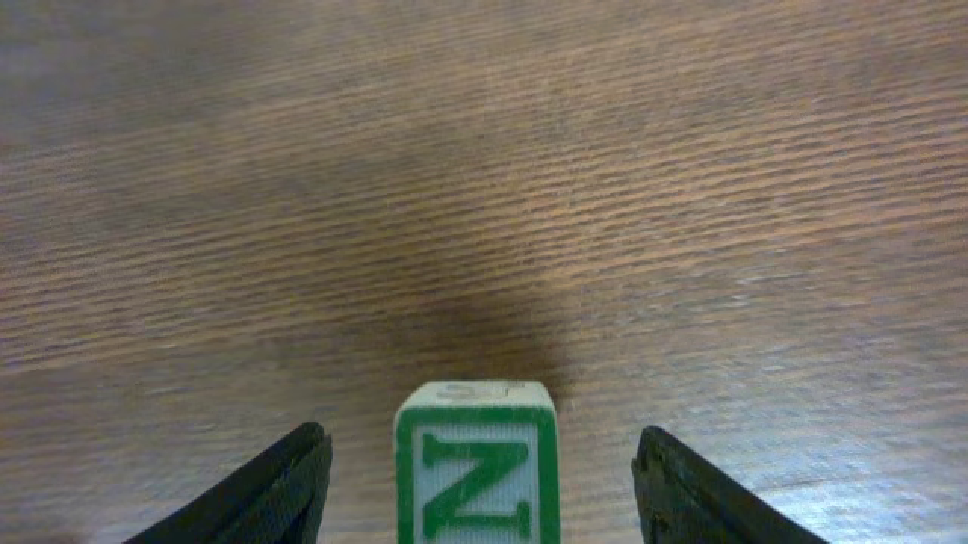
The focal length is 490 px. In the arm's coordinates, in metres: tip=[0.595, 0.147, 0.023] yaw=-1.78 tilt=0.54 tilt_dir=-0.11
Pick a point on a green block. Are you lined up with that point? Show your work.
Green block: at (475, 452)
Spot straight below the gripper: (478, 450)
Error right in the image ≈ 0.000 m
Error up in the image ≈ 0.002 m
Image right, in the arm's axes = (cos(yaw), sin(yaw)) = (cos(-1.78), sin(-1.78)) = (-0.208, -0.978)
Image up, in the arm's axes = (-sin(yaw), cos(yaw)) = (0.978, -0.208)
Move = error right * image right + error up * image up = 0.000 * (-0.208, -0.978) + 0.002 * (0.978, -0.208) = (0.002, 0.000) m
Goal = tip + move = (0.595, 0.147) + (0.002, 0.000) = (0.597, 0.147) m
Distance to move = sqrt(0.002^2 + 0.000^2) = 0.002 m
Lined up (within 0.02 m)? 0.002 < 0.02, so yes
